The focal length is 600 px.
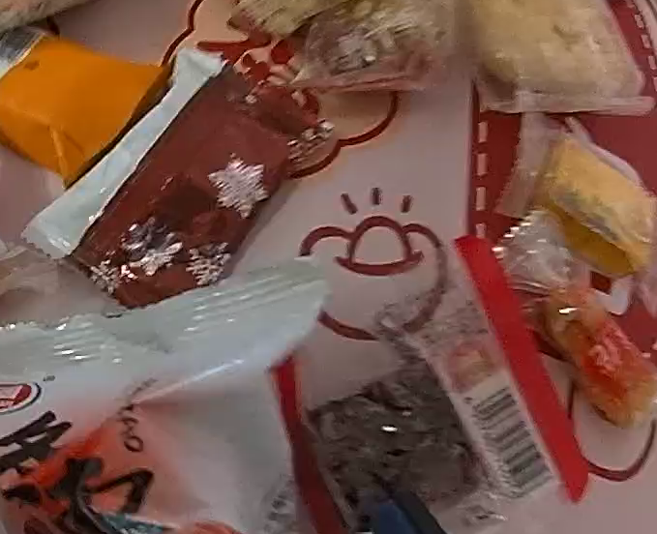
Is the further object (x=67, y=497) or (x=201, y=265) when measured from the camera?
(x=201, y=265)

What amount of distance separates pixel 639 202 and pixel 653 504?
9.8 cm

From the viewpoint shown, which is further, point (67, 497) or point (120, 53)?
point (120, 53)

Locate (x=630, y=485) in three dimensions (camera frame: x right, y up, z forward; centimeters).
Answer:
(10.4, -6.5, 16.8)

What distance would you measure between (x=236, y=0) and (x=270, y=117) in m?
0.050

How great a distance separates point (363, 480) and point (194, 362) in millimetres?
53

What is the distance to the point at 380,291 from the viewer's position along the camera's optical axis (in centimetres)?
17.4

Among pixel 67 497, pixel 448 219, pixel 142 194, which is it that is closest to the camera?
pixel 67 497

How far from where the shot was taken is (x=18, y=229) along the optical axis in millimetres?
163

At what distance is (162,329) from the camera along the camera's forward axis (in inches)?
4.90

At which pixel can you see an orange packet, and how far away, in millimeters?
(75,100), 159 millimeters

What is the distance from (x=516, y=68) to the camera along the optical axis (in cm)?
18.3

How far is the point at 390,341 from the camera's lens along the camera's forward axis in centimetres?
16.9

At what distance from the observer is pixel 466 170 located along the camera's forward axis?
0.195m

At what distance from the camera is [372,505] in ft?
0.446

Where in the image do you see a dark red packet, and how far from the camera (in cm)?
[191,181], 15.7 cm

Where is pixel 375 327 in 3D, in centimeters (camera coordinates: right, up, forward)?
(1.4, -1.7, 17.0)

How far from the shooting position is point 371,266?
17.6 centimetres

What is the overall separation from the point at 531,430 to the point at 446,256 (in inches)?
2.30
